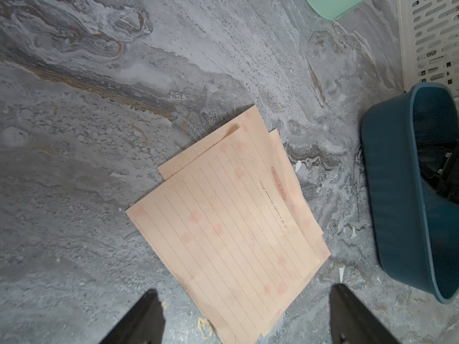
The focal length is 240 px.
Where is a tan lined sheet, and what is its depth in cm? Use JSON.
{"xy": [220, 229], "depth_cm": 18.9}
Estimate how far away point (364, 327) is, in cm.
6.9
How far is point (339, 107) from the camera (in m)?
0.291
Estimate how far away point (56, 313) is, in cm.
13.2
